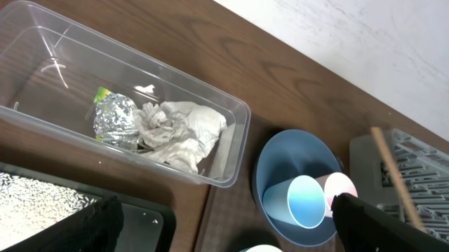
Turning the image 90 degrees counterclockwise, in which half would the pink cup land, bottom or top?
top
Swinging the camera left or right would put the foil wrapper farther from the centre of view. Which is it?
right
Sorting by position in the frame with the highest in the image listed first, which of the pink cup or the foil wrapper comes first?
the foil wrapper
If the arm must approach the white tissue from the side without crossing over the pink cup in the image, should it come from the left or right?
left
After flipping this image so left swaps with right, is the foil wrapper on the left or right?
right
